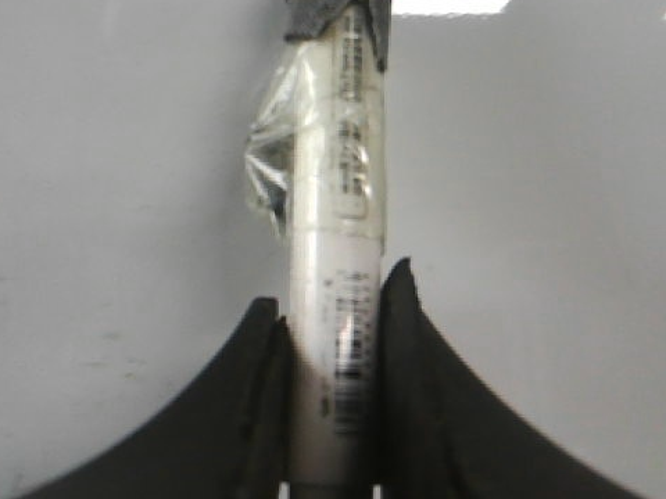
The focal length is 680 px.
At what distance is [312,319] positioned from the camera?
11.3 cm

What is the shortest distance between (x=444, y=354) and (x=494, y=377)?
8.3 cm

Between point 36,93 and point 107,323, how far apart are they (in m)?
0.054

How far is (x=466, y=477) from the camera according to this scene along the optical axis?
0.229ft

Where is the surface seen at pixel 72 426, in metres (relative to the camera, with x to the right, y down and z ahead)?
(-0.061, 0.041, 0.166)

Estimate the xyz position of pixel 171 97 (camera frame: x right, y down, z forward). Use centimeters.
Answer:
(-3.6, -3.4, 14.9)

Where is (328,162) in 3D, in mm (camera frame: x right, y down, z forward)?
(-1, -15, 117)

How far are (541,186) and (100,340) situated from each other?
111 millimetres

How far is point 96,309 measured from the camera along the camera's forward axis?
16.0 cm

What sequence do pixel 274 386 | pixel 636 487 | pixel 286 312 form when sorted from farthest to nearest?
1. pixel 636 487
2. pixel 286 312
3. pixel 274 386

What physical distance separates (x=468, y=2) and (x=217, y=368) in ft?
0.334

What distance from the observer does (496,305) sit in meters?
0.172

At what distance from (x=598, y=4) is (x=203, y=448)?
0.135m

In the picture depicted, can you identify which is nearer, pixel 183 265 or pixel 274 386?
pixel 274 386

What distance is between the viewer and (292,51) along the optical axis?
0.123m

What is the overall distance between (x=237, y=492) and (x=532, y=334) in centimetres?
12.5

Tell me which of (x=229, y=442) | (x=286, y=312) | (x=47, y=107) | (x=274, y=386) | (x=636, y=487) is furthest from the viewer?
(x=636, y=487)

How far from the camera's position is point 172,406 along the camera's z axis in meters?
0.087

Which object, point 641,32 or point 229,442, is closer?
point 229,442

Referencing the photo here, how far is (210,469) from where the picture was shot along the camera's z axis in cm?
6.9

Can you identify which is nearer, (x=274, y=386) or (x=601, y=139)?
(x=274, y=386)

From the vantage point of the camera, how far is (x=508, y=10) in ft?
0.500

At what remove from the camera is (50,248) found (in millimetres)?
155
